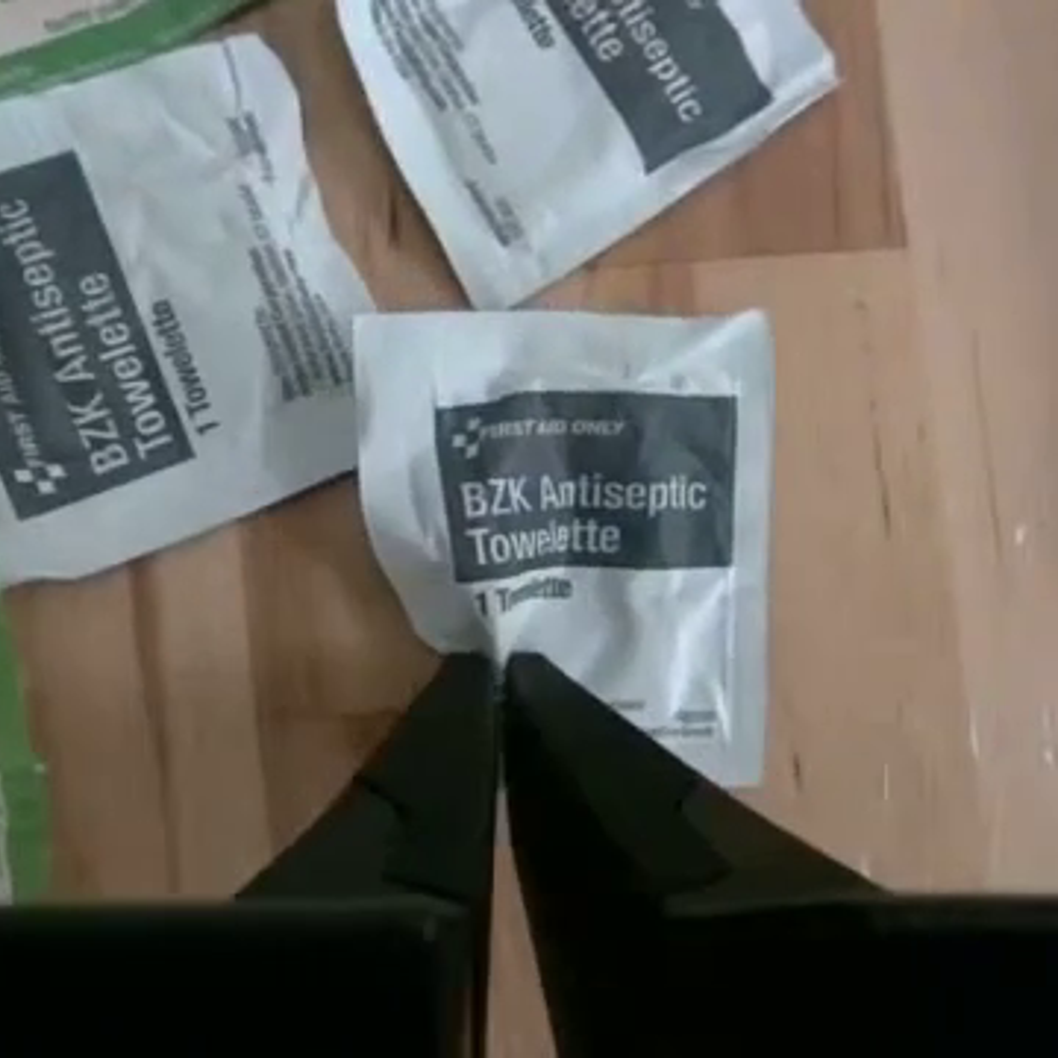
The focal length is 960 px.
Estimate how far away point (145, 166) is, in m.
0.08
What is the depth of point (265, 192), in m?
0.08
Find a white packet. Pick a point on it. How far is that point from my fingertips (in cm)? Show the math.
Where the fingertips would meet: pixel (508, 693), depth ≈ 10.9 cm
White packet: pixel (565, 430), depth ≈ 8.6 cm
Ahead = object depth - fingertip depth = 8.6 - 10.9 = -2.3 cm
Right of the fingertips ≈ 0.3 cm
Down from the fingertips ≈ -2.8 cm
Total distance = √(ahead² + right² + down²) = √((-2.3)² + 0.3² + (-2.8)²) = 3.6 cm
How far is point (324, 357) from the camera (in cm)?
8.4
